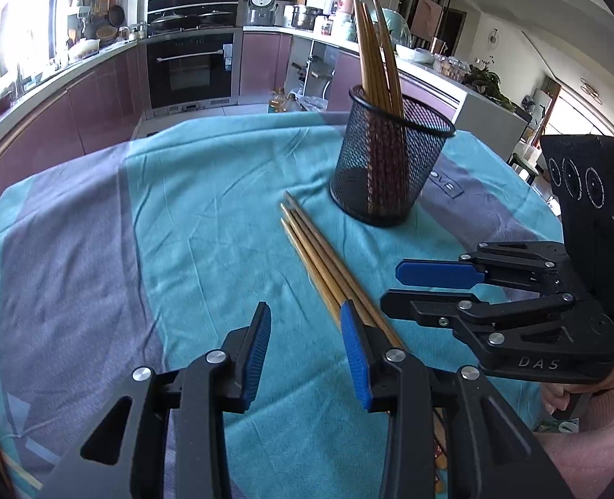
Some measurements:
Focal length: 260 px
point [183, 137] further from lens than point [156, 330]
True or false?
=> true
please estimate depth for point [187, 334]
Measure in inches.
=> Depth: 4.9 inches.
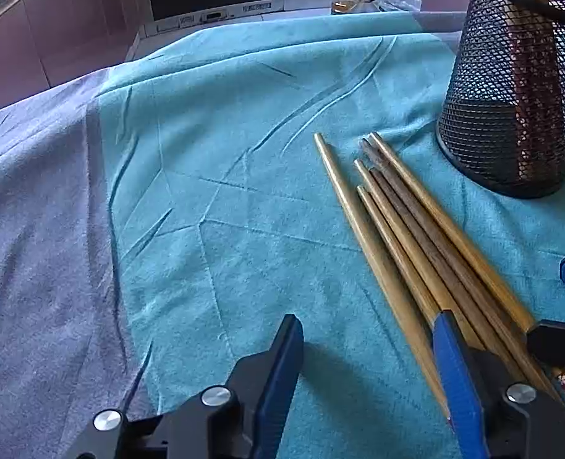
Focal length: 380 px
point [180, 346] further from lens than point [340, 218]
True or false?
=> false
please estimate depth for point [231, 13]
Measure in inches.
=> Depth: 80.0 inches.
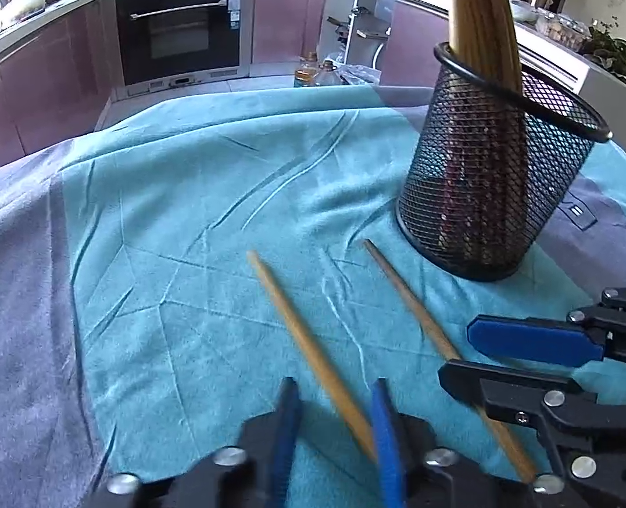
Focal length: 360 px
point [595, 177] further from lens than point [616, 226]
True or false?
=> true
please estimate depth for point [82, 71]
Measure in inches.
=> Depth: 50.7 inches.
